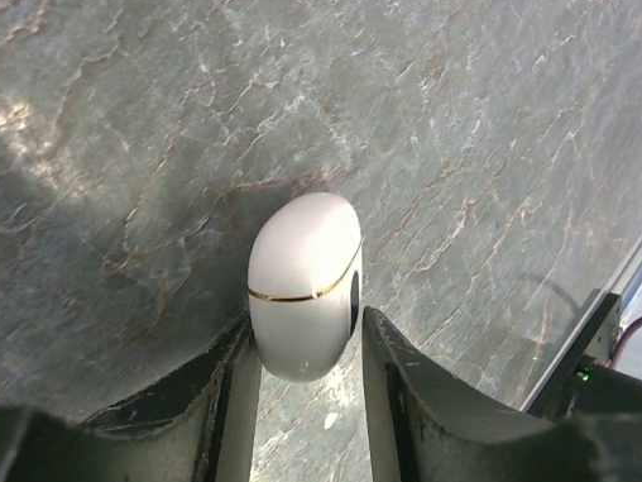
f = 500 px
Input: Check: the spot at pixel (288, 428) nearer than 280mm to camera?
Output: yes
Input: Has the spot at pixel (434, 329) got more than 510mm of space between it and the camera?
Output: no
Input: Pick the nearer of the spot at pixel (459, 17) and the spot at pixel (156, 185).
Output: the spot at pixel (156, 185)
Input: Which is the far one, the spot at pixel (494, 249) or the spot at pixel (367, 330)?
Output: the spot at pixel (494, 249)
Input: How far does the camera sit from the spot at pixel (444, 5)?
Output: 183mm
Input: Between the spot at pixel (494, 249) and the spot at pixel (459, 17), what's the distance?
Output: 117mm
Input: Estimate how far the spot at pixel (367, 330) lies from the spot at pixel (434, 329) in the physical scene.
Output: 105mm
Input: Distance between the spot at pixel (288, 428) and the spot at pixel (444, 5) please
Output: 163mm
